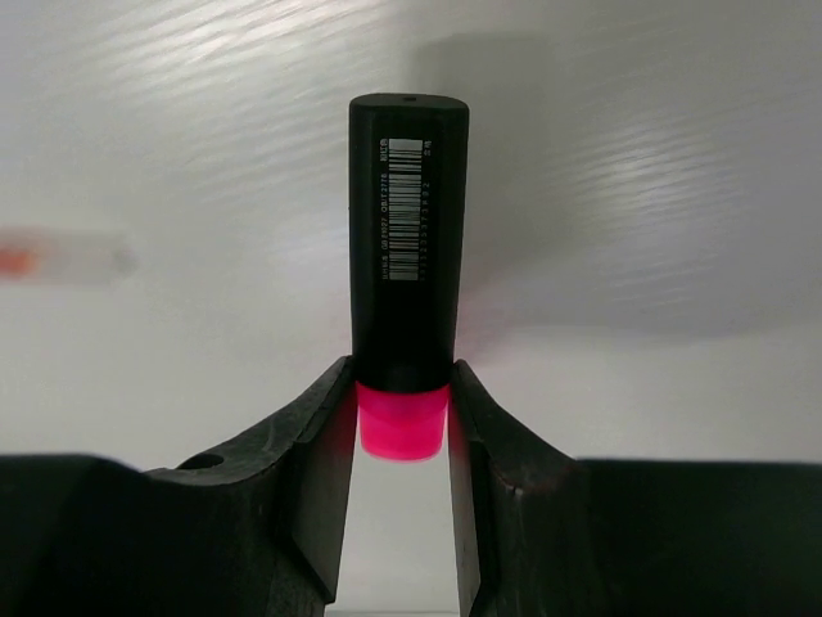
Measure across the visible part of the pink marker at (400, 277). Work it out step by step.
True span ≈ 2.6 cm
Endpoints: (351, 277), (459, 277)
Span in the image = 459 − 351 = 108 px
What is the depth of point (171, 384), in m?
0.206
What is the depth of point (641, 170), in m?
0.129
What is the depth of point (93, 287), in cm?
17.6
